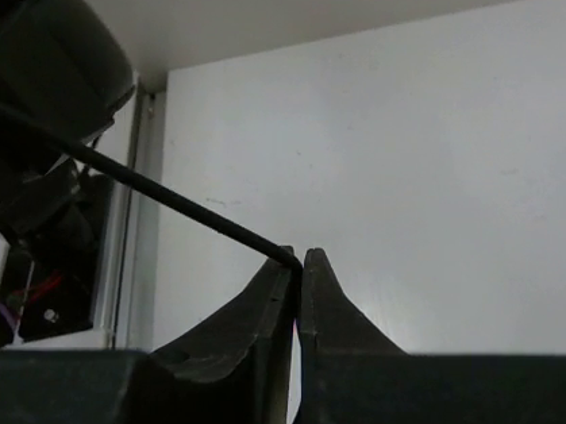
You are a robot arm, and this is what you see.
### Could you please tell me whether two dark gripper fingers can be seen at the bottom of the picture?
Yes, two dark gripper fingers are visible there.

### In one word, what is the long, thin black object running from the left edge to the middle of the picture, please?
Cable

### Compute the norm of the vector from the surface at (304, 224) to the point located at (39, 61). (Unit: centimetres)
That's roughly 43.7 centimetres.

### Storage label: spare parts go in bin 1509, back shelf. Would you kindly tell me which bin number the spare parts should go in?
Bin 1509

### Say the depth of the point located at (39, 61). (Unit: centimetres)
The camera is 10.9 centimetres from the point located at (39, 61).

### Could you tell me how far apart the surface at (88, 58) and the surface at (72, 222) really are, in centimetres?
Looks like 44.2 centimetres.

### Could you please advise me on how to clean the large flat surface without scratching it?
Wipe it gently with a soft cloth and avoid anything abrasive.

